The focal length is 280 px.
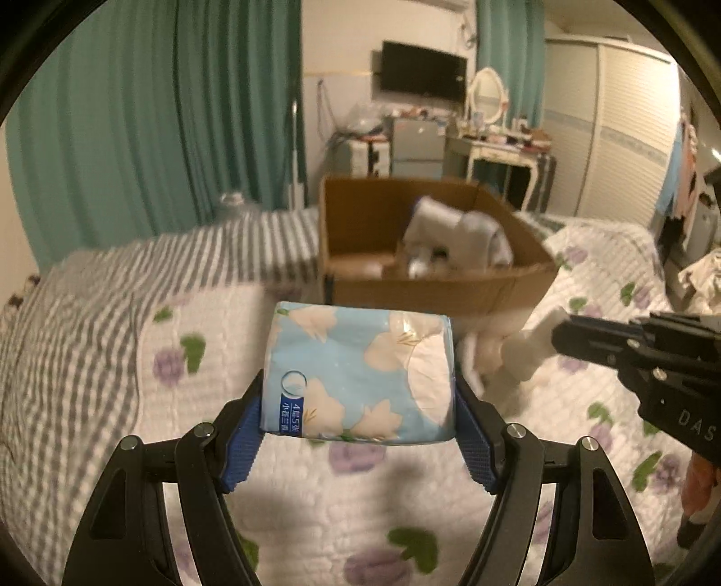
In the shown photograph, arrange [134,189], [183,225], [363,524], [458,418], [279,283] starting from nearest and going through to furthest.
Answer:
[458,418] < [363,524] < [279,283] < [134,189] < [183,225]

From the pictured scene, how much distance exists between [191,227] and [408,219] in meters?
1.893

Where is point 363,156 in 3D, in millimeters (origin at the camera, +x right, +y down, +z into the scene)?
(34, -904, 1544)

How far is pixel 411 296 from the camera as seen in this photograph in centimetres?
19.2

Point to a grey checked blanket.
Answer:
(90, 307)

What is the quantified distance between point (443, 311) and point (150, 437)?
11.45 inches

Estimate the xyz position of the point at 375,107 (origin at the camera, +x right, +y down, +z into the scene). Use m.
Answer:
(0.121, -1.379, 1.602)

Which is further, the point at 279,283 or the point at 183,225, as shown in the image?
the point at 183,225

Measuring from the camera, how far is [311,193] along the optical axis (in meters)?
2.001

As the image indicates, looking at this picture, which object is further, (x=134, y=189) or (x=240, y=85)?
(x=240, y=85)

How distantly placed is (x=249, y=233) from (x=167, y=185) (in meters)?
1.463

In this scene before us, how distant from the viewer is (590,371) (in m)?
0.242

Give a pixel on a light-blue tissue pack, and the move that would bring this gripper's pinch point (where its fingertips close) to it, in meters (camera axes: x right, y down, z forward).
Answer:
(355, 369), offset (-0.001, -0.012, -0.038)

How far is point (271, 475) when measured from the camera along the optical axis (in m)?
0.181

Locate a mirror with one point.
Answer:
(487, 98)

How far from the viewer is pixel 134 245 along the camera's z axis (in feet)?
1.397

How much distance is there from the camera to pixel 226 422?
0.238ft

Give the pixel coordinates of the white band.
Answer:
[525,355]

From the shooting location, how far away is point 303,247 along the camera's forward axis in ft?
1.273

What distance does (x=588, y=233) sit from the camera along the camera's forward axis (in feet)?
1.217

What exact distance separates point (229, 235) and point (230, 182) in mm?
1782
